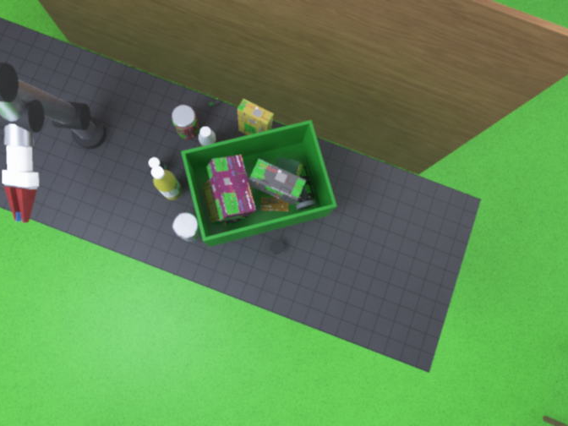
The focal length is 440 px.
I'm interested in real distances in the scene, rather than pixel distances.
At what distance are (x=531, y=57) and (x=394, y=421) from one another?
1.66 metres

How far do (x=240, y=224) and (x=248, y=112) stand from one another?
1.127ft

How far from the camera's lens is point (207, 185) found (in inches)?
52.44

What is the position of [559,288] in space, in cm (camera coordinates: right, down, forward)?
(138.2, 38.0, 226.3)

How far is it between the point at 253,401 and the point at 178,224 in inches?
46.66

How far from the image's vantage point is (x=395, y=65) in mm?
1471

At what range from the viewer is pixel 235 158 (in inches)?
48.92

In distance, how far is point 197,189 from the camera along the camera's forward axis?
4.472 ft

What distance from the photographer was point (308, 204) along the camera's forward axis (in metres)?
1.33

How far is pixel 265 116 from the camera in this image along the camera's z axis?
1252mm

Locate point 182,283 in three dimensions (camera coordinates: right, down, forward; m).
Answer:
(-0.496, 0.342, 2.128)

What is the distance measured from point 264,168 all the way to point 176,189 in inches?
10.87

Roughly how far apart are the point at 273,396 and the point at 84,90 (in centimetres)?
154.3

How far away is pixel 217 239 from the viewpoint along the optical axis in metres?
1.24

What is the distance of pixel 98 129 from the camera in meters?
1.35

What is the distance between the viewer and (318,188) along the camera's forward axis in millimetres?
1375

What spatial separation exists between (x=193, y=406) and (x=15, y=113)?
5.164 feet

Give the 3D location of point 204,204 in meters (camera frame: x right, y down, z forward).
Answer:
(-0.251, -0.025, 1.373)
